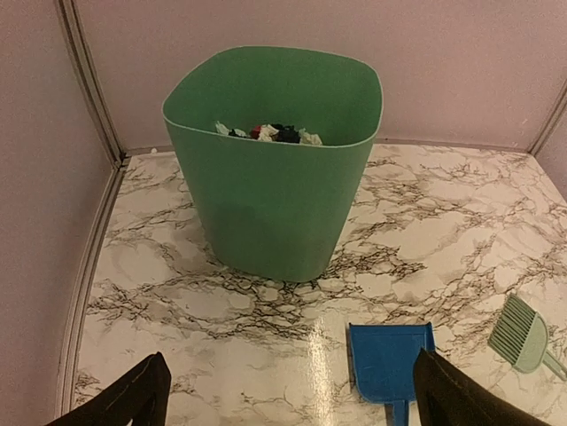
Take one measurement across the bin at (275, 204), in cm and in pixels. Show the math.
Real size ≈ 18.1 cm
Opposite edges: (166, 127), (359, 183)
Size in pixels = √((359 - 166)² + (183 - 127)²) = 201 px
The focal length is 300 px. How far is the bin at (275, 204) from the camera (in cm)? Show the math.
Distance from the camera = focal length × real size / size in pixels = 300 × 18.1 / 201 = 27.0 cm
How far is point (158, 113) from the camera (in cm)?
56.9
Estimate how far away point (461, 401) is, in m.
0.061
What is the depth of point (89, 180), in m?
0.509
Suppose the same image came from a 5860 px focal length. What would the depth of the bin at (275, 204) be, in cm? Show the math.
Distance from the camera = focal length × real size / size in pixels = 5860 × 18.1 / 201 = 527.7 cm
